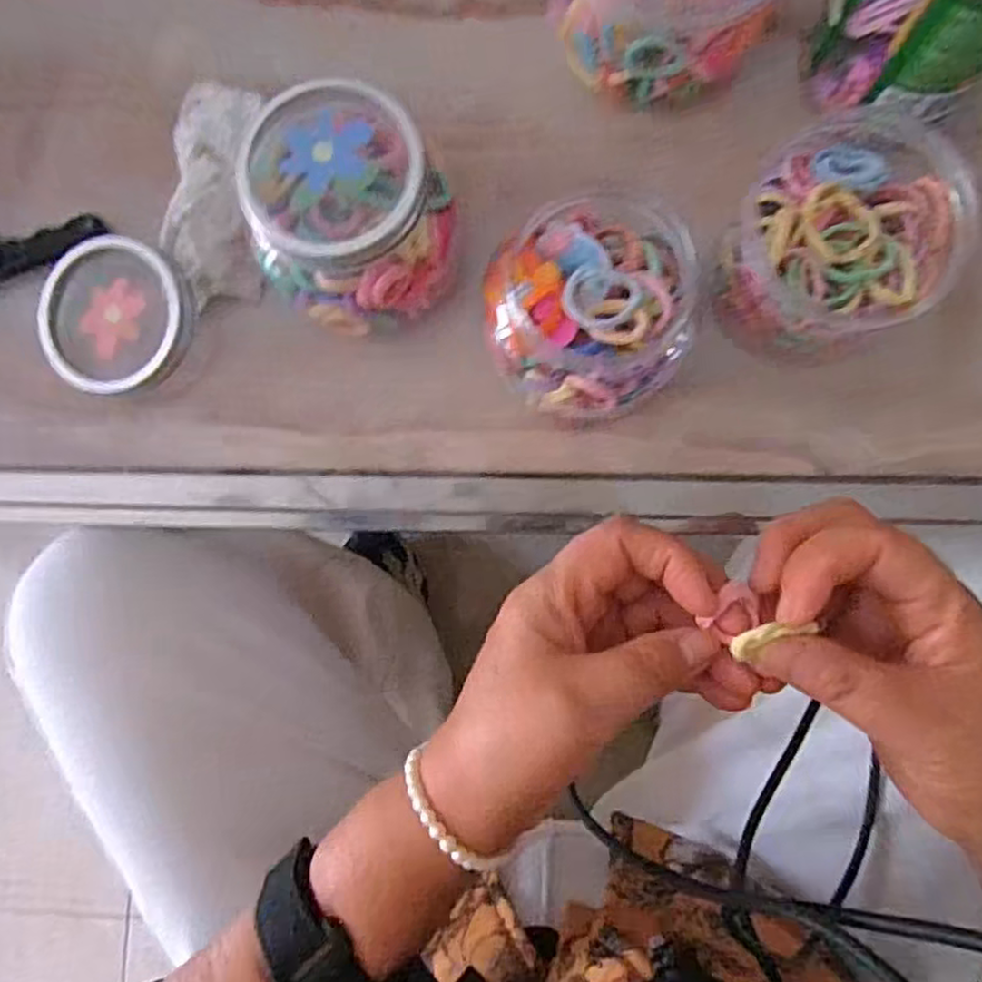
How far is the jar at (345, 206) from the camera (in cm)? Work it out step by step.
Endpoints: (344, 78), (344, 331)
Real size ~ 10.5 cm
Size in the image = 331 - 78 = 253 px
Focal length ~ 690 px
Depth = focal length * real size / size in the image = 690 * 10.5 / 253 = 28.6 cm
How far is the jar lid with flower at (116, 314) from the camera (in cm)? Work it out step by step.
Endpoints: (113, 234), (113, 396)
Real size ~ 7.1 cm
Size in the image = 396 - 234 = 162 px
Depth = focal length * real size / size in the image = 690 * 7.1 / 162 = 30.2 cm
